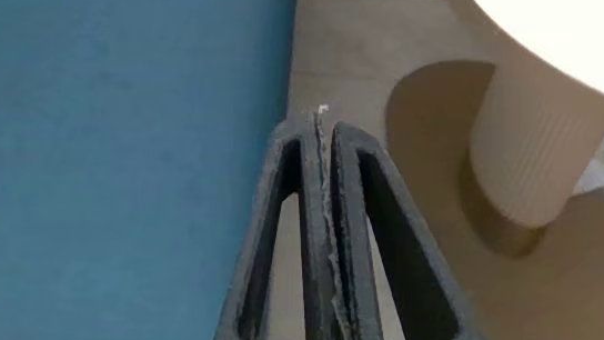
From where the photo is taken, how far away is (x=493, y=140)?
1.12m

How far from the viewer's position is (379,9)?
1685 mm

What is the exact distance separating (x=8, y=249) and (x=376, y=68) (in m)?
1.05

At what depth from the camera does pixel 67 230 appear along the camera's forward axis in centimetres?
64.0

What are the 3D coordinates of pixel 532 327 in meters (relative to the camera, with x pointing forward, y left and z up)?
(1.126, -0.349, -0.239)

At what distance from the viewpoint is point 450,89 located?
1.46 metres

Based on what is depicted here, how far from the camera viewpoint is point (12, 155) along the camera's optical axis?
0.69m

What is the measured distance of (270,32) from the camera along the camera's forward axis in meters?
0.86

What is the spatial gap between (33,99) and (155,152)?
0.15m

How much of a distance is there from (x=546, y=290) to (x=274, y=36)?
625 millimetres

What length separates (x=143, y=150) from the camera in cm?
71.1

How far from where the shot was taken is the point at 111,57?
801 mm

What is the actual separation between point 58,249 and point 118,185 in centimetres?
8.7

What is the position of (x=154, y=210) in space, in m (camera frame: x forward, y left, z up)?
(0.665, 0.137, -0.037)

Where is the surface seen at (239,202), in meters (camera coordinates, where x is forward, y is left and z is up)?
(0.691, 0.061, -0.031)

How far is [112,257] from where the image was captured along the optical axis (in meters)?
0.63
